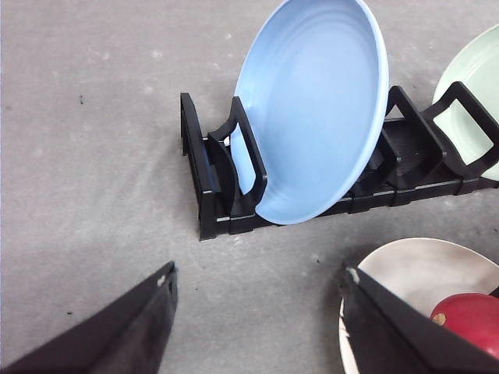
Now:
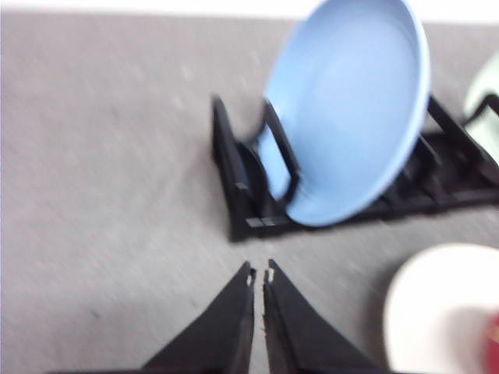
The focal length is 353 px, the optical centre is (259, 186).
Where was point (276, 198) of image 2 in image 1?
[244, 193]
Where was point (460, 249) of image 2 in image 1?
[416, 241]
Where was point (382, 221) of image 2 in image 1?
[346, 213]
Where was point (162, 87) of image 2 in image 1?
[131, 72]
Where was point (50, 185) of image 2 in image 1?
[17, 180]
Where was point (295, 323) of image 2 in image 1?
on the gripper
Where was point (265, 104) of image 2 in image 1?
[235, 101]
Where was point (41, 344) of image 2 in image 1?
[17, 342]
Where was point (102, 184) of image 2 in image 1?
[71, 179]
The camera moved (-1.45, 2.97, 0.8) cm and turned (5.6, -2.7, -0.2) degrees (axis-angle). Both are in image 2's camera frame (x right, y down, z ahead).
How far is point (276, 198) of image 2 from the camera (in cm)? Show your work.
In image 1: (244, 193)
Lens distortion: small
Corrected for the turn = (244, 193) rotated by (-5.6, 2.7, 0.2) degrees = (261, 228)
Shift in y = 228 − 198 = 30 px
Pixels from centre = 228 − 186 = 42 px
Depth = (focal length × move down − pixels from centre × move ahead) ÷ shift = (353 × 2.97 − 42 × 0.8) ÷ 30 = (1048.41 − 33.6) ÷ 30 = 1014.81 ÷ 30 = 33.8 cm
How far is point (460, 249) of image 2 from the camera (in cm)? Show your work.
In image 1: (416, 241)
Lens distortion: small
Corrected for the turn = (416, 241) rotated by (-5.6, 2.7, 0.2) degrees = (440, 279)
Shift in y = 279 − 249 = 30 px
Pixels from centre = 279 − 186 = 93 px
Depth = (focal length × move down − pixels from centre × move ahead) ÷ shift = (353 × 2.97 − 93 × 0.8) ÷ 30 = (1048.41 − 74.4) ÷ 30 = 974.01 ÷ 30 = 32.5 cm
